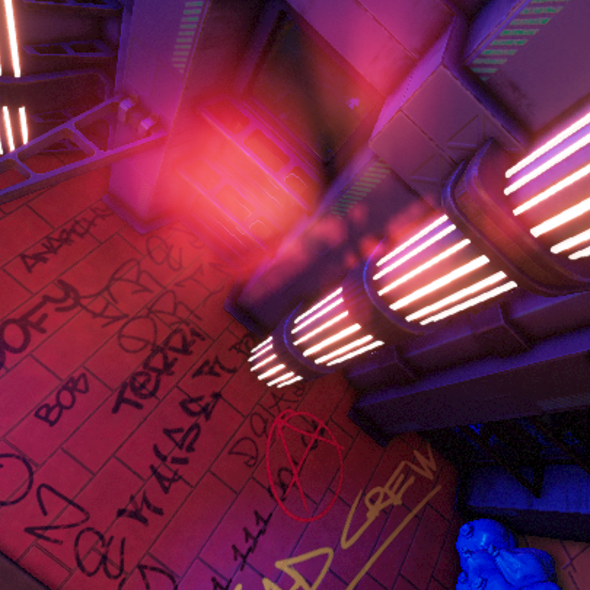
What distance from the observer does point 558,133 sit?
2347 millimetres

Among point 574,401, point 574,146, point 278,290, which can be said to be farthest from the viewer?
point 278,290

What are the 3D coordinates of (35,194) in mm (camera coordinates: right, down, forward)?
(-3357, -1370, 6503)

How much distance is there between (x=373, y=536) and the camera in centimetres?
681

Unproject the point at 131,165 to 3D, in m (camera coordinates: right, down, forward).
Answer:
(-1.96, -1.62, 5.85)

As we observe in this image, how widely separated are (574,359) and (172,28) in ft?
14.4

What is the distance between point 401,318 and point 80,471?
416 centimetres

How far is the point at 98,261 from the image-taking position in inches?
258

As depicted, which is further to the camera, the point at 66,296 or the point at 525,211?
the point at 66,296

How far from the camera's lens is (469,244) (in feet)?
9.42

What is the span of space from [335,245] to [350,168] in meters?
0.82

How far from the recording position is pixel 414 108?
2849 mm

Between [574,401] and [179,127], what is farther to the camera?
[179,127]

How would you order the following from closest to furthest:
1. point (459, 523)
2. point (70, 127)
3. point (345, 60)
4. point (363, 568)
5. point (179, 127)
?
point (345, 60)
point (70, 127)
point (179, 127)
point (363, 568)
point (459, 523)

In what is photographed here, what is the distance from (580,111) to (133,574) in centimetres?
619

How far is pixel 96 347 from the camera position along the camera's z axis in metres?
6.24

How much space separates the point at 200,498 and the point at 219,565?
76 cm

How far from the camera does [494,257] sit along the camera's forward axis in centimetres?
271

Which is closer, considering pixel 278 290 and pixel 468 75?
pixel 468 75

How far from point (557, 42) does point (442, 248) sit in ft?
4.60

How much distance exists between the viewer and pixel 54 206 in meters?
6.55

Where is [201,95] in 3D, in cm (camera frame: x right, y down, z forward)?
(-90, -197, 452)

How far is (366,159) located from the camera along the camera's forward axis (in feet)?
12.1
